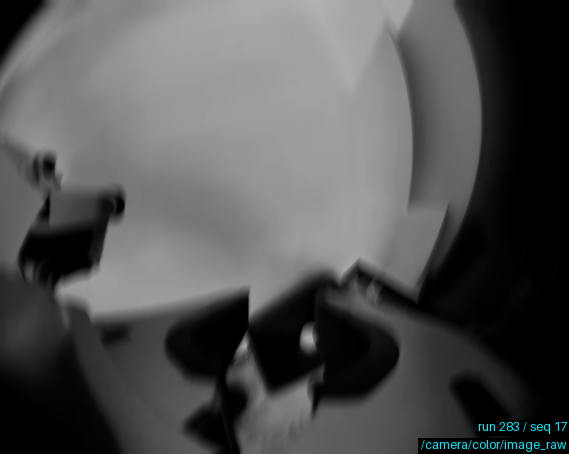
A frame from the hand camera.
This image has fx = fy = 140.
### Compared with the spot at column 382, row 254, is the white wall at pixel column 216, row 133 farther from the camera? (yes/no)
no

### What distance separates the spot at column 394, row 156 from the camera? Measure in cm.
28.6 centimeters

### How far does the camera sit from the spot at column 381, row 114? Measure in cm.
25.2 centimeters

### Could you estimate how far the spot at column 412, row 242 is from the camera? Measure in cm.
33.3 centimeters

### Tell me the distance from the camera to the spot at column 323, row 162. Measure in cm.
31.3 centimeters

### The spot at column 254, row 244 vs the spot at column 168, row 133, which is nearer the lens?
the spot at column 168, row 133

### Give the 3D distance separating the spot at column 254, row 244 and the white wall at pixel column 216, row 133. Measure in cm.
21.4 centimeters

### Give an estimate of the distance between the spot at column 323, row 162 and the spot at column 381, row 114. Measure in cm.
19.7 centimeters

